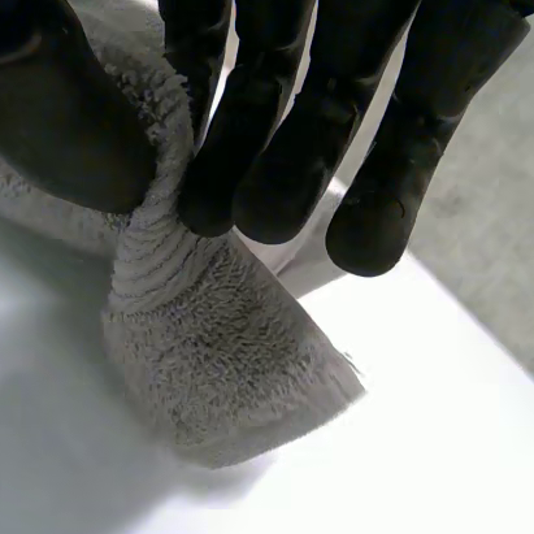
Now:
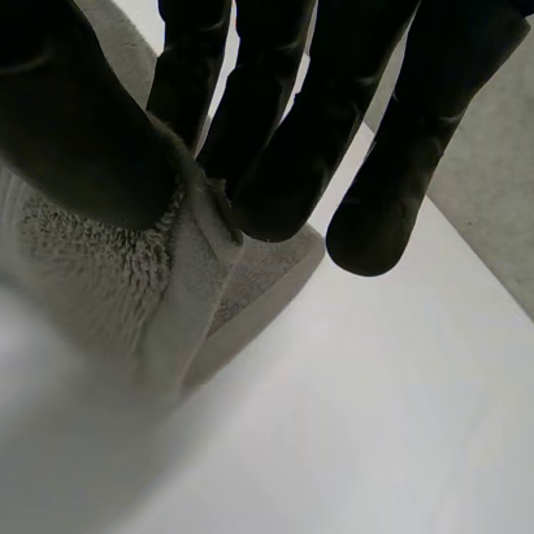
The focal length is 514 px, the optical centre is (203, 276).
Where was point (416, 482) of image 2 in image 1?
out of view
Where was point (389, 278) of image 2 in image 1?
[507, 470]
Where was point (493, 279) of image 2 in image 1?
out of view
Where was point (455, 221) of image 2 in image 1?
[517, 355]
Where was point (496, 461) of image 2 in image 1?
out of view
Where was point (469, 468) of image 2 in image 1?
out of view
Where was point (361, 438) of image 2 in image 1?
out of view
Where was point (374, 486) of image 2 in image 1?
out of view
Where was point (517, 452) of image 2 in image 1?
out of view
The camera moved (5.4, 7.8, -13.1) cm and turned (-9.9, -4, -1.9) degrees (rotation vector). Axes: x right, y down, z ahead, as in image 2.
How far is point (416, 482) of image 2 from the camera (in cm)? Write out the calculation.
In image 1: out of view, so can't triangulate
Depth by eye ≈ 34.5 cm
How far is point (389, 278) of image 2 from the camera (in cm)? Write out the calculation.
In image 1: (507, 470)
Lens distortion: small
With the camera's turn undone = (507, 470) rotated by (9.9, 4, 1.9) degrees = (535, 390)
Parallax in x = 535 − 389 = 146 px
Pixels from centre = 535 − 203 = 332 px
Depth = (focal length × move right − pixels from centre × move ahead) ÷ parallax = (514 × 5.4 − 332 × (-13.1)) ÷ 146 = (2775.6 − (-4349.2)) ÷ 146 = 7124.8 ÷ 146 = 48.8 cm
